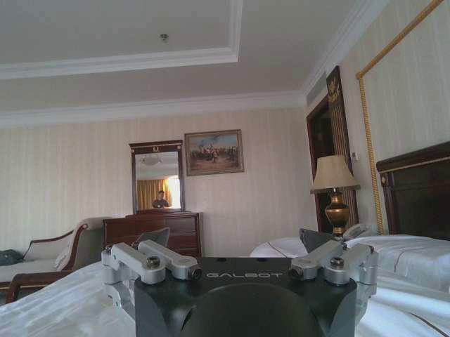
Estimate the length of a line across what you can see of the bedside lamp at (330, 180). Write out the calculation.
Physical span ≈ 56.0 cm
Edge pixels: (319, 158), (349, 215)
Apparent span = √((349 − 319)² + (215 − 158)²) = 64 px
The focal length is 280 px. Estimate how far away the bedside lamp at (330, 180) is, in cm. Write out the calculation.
Distance = focal length × physical span / apparent span = 280 × 56.0 / 64 = 245.0 cm
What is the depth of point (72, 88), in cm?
324.8
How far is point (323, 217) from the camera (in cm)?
345.8
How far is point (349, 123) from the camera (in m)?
2.528
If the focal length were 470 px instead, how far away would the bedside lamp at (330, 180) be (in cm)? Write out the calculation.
Distance = focal length × physical span / apparent span = 470 × 56.0 / 64 = 411.2 cm
